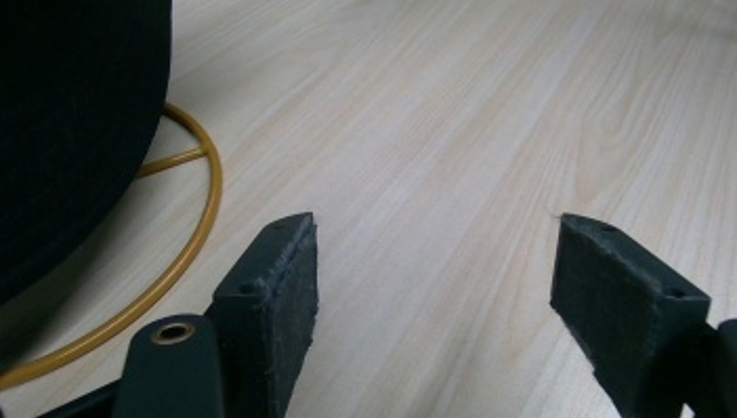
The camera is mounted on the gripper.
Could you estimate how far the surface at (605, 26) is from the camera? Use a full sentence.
The surface at (605, 26) is at a depth of 0.290 m.

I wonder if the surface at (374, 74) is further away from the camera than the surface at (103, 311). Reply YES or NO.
YES.

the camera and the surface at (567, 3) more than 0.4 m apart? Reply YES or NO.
NO.

